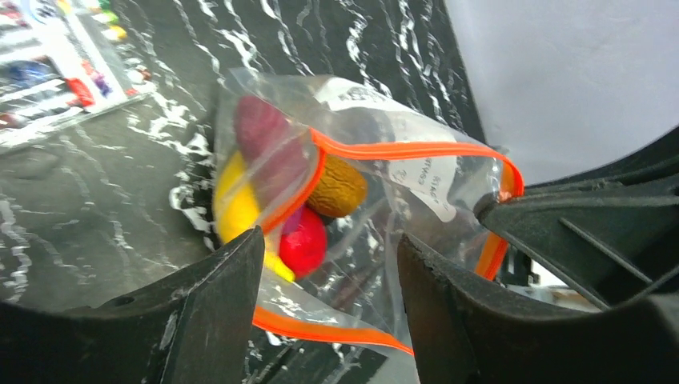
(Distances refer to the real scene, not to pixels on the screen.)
Q1. How far is the spot at pixel x=206, y=161 away from the spot at pixel x=66, y=77?
A1. 4.8 inches

Q2. Tell me the distance from the camera to the spot at pixel x=64, y=34.
A2. 10.0 inches

Q3. Give me the range from the camera to the spot at pixel x=206, y=161.
A3. 13.1 inches

Q4. What is the depth value of the spot at pixel x=66, y=77?
A4. 10.1 inches

